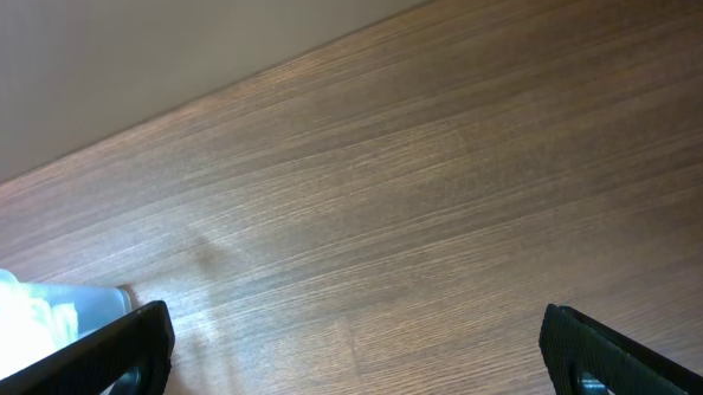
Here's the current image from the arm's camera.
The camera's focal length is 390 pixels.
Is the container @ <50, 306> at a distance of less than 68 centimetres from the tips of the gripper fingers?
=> yes
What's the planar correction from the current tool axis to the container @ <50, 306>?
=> 27.7 centimetres to the left and 16.7 centimetres down
